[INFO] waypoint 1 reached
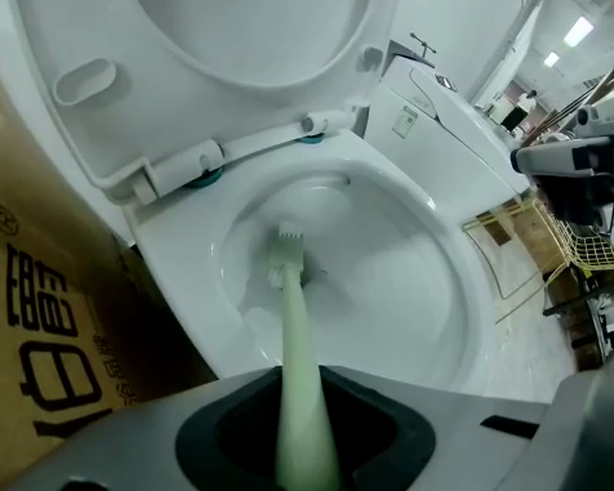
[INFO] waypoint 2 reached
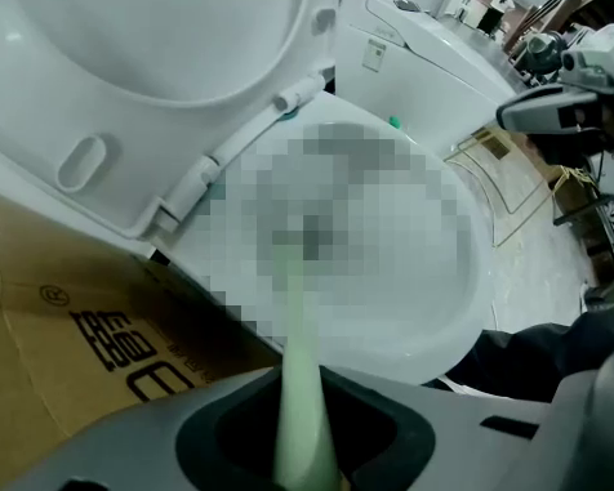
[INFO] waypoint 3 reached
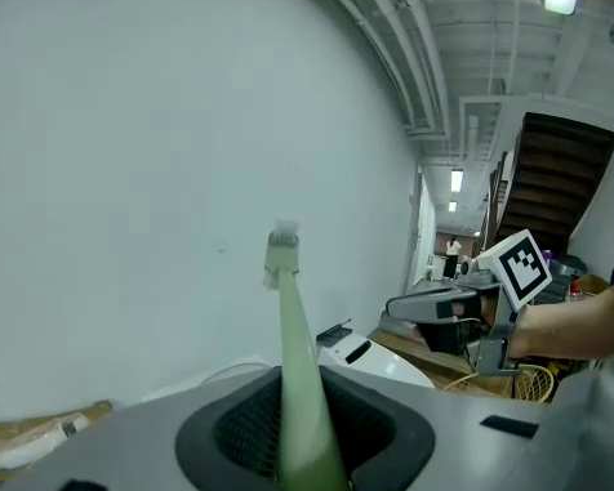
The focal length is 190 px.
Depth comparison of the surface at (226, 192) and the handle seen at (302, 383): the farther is the surface at (226, 192).
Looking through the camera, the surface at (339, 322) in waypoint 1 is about 32.2 cm away.
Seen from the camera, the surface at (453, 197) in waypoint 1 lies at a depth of 61.9 cm.
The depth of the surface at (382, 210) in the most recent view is 162.4 cm.
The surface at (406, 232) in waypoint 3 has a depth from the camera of 254.9 cm.
